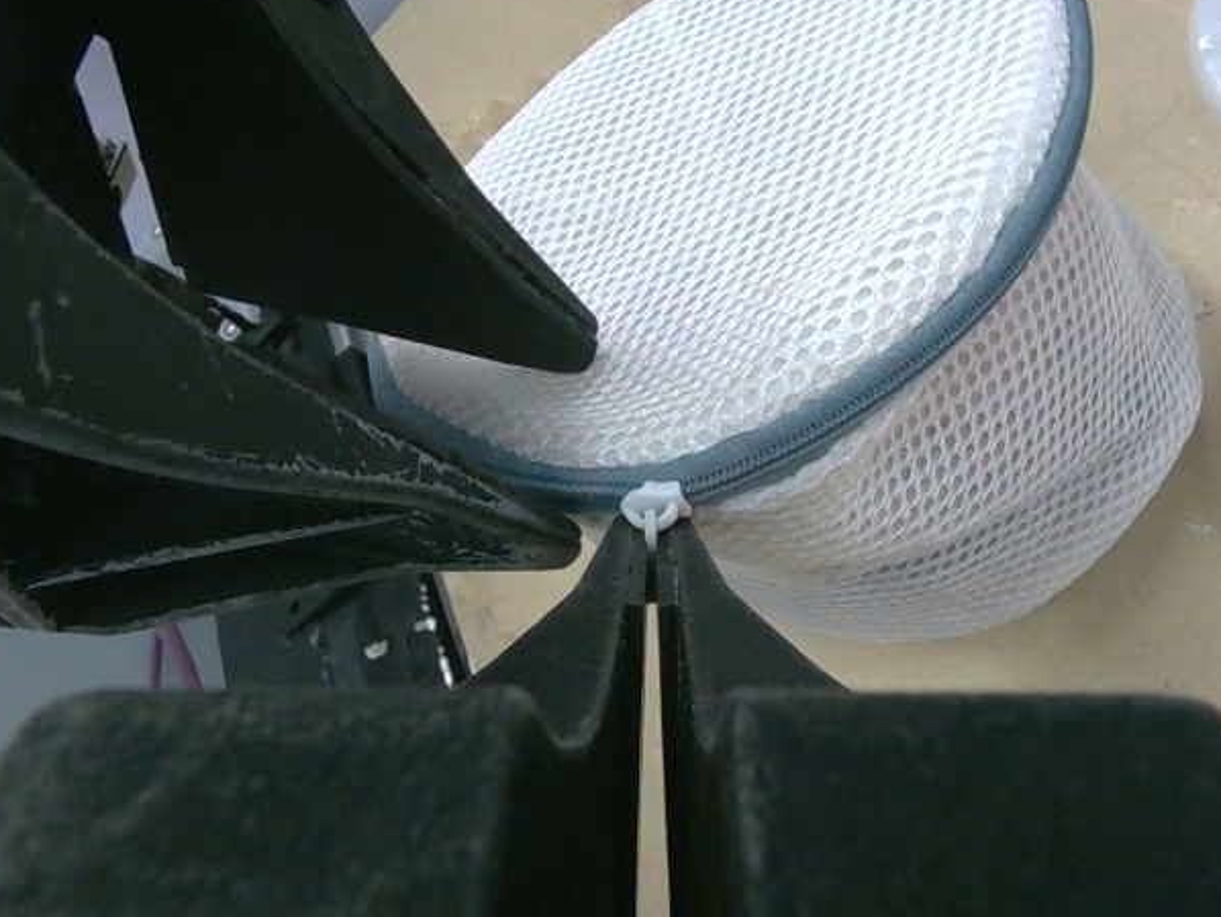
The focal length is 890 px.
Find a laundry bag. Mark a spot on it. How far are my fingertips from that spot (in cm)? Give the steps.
Where the fingertips would meet: at (652, 533), depth ≈ 15.0 cm
Laundry bag: at (895, 366), depth ≈ 13.6 cm
Forward = object depth − fingertip depth = 13.6 − 15.0 = -1.4 cm
Right of the fingertips ≈ 3.8 cm
Down from the fingertips ≈ -2.7 cm
Straight-line distance = √(forward² + right² + down²) = √((-1.4)² + 3.8² + (-2.7)²) = 4.9 cm
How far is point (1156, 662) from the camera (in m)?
0.225
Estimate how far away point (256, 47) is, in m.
0.111
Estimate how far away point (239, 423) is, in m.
0.096
